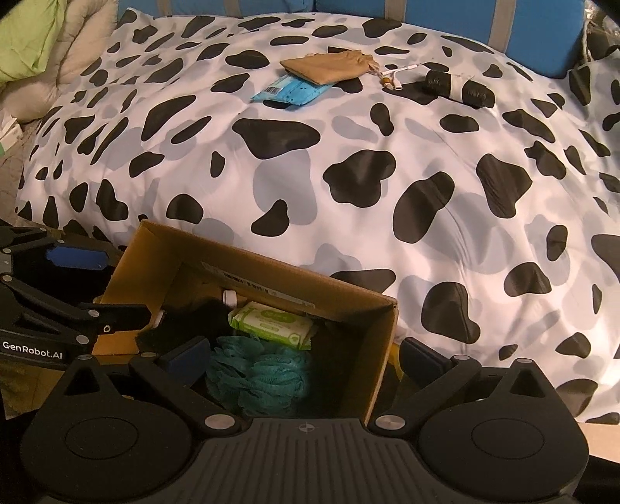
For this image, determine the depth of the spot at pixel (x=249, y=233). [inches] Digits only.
11.0

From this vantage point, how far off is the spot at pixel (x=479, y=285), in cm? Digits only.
22.9

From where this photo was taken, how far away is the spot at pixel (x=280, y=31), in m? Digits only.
0.409

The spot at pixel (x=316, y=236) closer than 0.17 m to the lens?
No

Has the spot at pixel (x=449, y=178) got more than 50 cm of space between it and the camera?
No

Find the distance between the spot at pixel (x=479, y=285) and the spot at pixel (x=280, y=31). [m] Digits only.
0.536

